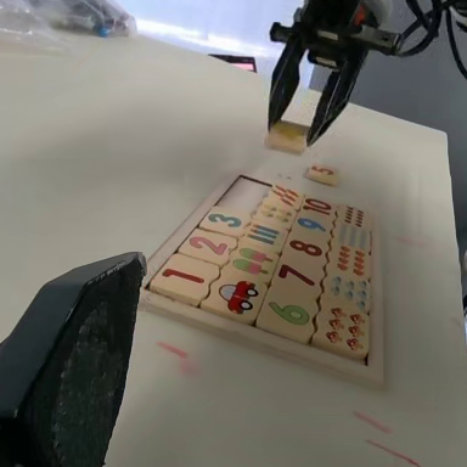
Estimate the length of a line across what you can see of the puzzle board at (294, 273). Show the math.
Physical span ≈ 12.9 cm
Endpoints: (176, 233), (381, 303)
Span in pixels = √((381 - 176)² + (303 - 233)²) = 217 px
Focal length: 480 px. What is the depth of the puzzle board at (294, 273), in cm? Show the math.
Distance = focal length × physical span / span in pixels = 480 × 12.9 / 217 = 28.5 cm
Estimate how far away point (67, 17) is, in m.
0.762
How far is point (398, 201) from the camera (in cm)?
45.7
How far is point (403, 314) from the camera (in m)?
0.284
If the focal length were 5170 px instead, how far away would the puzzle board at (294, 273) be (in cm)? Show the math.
Distance = focal length × physical span / span in pixels = 5170 × 12.9 / 217 = 307.3 cm
